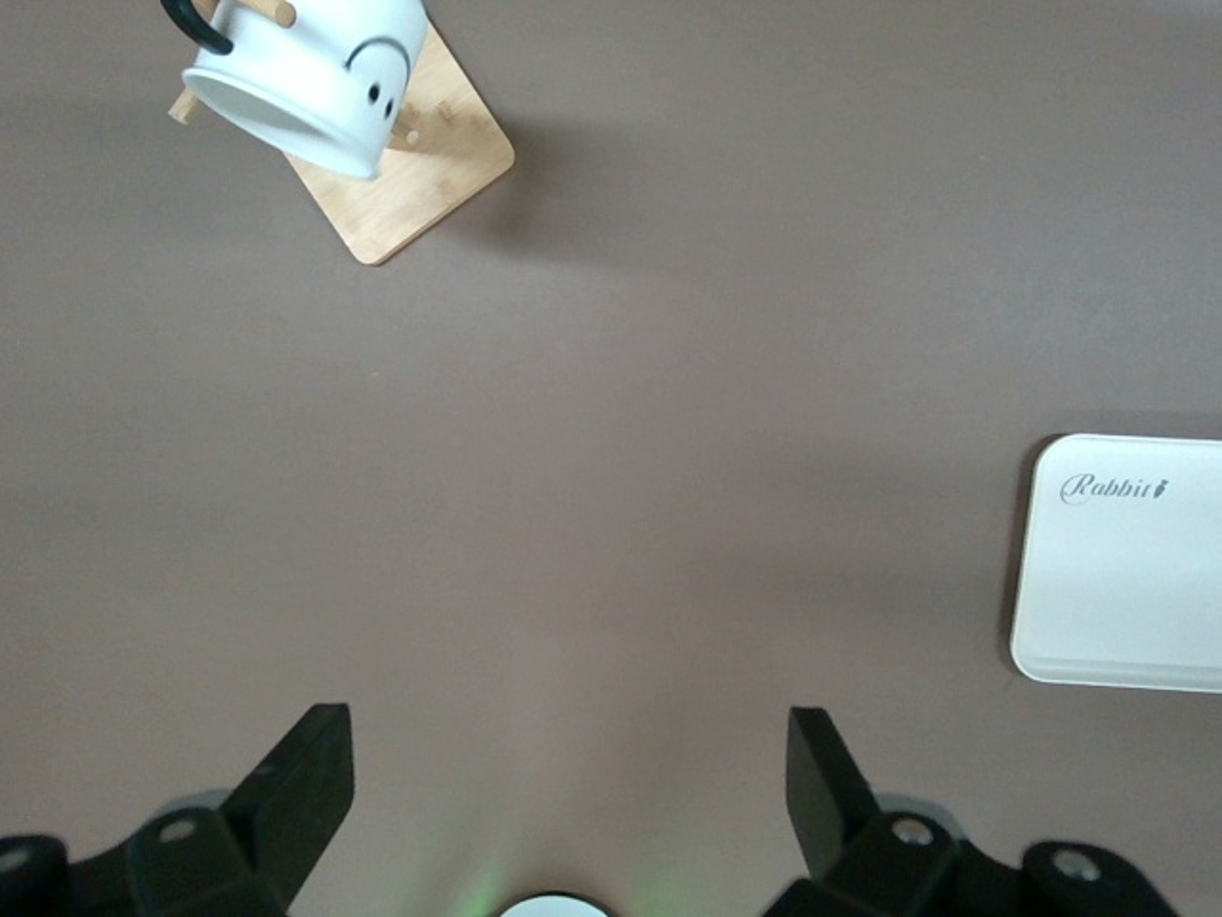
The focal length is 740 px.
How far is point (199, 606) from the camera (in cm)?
68.5
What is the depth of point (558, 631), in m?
0.67
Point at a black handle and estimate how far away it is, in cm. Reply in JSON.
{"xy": [218, 46], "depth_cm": 31.3}
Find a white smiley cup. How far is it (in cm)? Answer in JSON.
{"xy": [316, 86], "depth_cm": 33.0}
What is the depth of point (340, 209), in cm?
61.4
